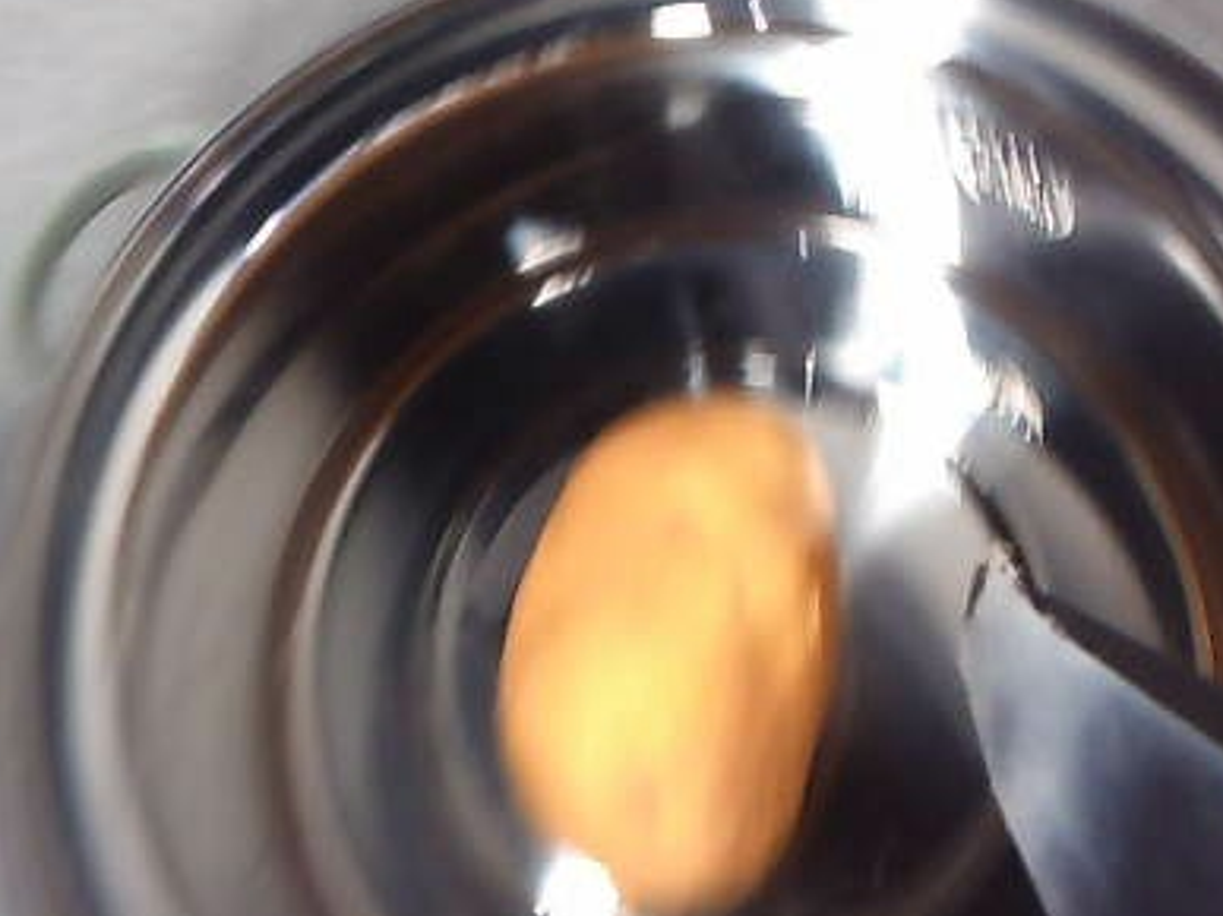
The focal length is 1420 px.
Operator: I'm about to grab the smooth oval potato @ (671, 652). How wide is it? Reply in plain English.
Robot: 6.0 centimetres wide.
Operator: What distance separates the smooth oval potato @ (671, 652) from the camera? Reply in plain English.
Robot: Looks like 24.8 centimetres.
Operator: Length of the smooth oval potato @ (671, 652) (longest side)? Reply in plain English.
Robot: I'd put the smooth oval potato @ (671, 652) at 9.4 centimetres.
